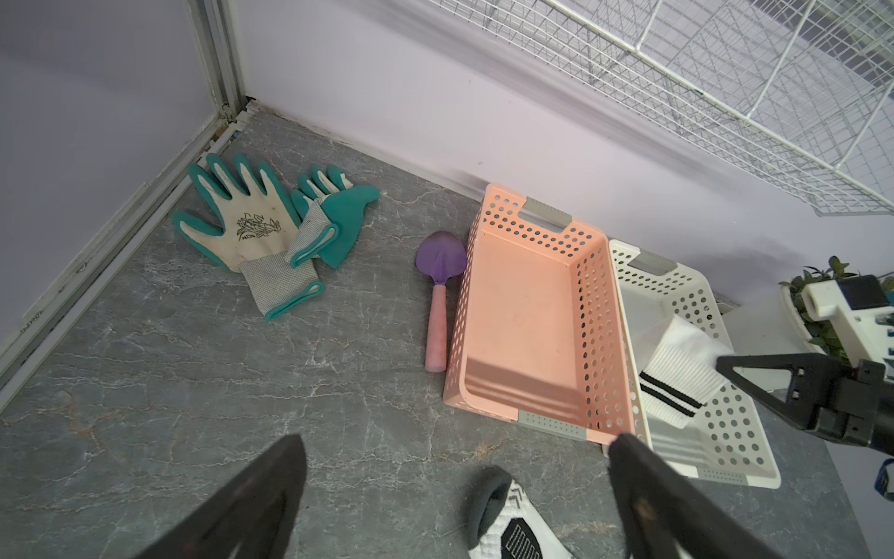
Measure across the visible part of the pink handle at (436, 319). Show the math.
Real size: about 10.4 cm
Edge pixels: (436, 284), (436, 372)
Size in the image = 372 - 284 = 88 px
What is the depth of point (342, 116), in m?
0.510
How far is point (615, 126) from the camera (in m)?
0.466
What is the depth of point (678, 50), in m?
0.375
